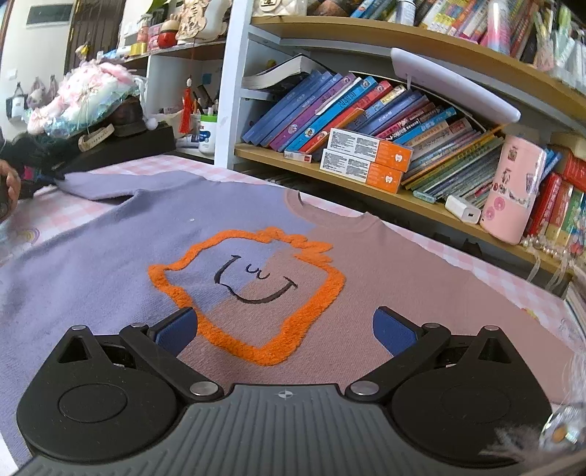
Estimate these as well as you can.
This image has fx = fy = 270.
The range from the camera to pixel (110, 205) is 13 inches.
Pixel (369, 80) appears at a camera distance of 17 inches.
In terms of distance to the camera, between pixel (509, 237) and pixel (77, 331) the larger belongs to pixel (509, 237).
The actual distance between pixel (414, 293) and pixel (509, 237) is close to 9 inches.
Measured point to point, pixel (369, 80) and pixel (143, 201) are 17 inches apart.
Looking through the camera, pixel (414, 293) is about 10 inches away.
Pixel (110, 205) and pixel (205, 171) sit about 9 inches from each other.
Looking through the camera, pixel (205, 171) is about 20 inches away.
